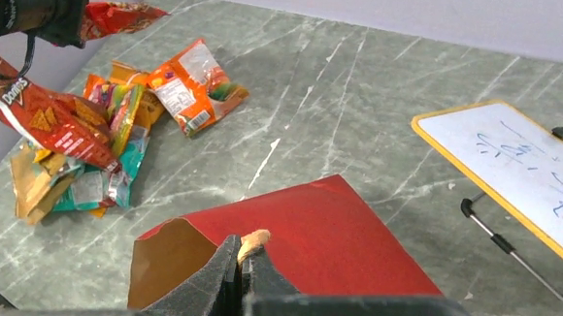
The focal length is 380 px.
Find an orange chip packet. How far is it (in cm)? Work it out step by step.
Pixel: (190, 84)
Edge pixels: (167, 110), (222, 69)
Size in the image = √((222 − 167)² + (110 − 69)²) = 69 px
Actual size ≈ 11.7 cm
Distance from the camera = focal length × actual size ÷ size in the image = 380 × 11.7 ÷ 69 = 64.4 cm
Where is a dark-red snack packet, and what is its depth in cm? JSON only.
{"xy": [56, 123], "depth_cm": 54.8}
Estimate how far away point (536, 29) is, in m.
0.541
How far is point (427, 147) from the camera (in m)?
0.542
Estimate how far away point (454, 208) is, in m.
0.494
